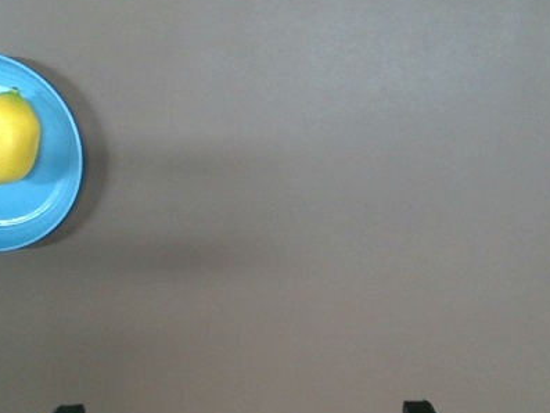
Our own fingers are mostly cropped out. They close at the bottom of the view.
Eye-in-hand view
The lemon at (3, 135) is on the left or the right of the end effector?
Pretty sure it's left.
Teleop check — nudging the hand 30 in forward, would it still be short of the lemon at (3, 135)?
no
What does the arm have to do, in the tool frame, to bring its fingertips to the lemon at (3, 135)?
Move the gripper 9.4 in to the left, 3.7 in up and 13.2 in forward.
